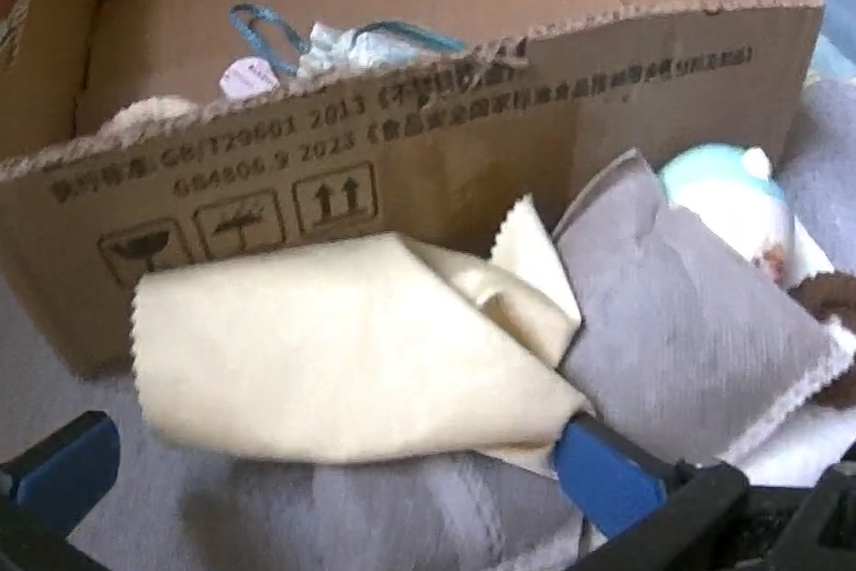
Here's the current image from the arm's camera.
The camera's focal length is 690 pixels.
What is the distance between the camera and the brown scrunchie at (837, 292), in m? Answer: Approx. 0.166 meters
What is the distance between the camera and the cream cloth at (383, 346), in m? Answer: Approx. 0.146 meters
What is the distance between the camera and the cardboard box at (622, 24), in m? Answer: Approx. 0.152 meters
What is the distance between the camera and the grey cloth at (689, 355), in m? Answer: Approx. 0.146 meters
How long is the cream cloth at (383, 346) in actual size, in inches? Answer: Approx. 4.1 inches
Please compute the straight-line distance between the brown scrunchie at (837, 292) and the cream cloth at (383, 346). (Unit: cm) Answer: Approx. 14.3 centimeters
